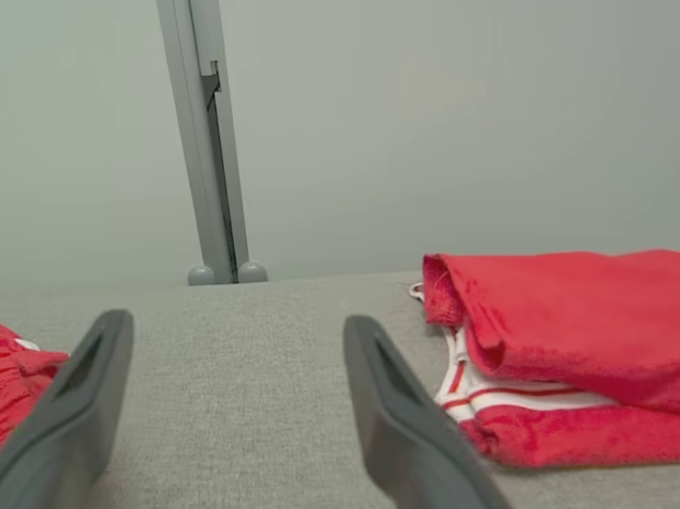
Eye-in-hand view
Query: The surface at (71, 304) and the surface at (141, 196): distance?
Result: 0.287 m
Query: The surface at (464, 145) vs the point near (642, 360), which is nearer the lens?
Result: The point near (642, 360)
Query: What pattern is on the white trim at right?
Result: Red stripes
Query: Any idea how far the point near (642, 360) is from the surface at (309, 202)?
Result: 0.471 m
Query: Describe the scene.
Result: Two grey gripper fingers reach over a grey, fabric-like surface. Folded red cloth with white and red striped trim lies on the right, and a crumpled bit of red fabric shows at the left edge. Behind them are pale grey panels with a metal frame post between them.
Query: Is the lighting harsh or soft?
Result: The lighting is soft and even, with no harsh shadows.
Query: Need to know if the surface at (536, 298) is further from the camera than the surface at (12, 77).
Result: No
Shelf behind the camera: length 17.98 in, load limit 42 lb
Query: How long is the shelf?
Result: 17.98 in
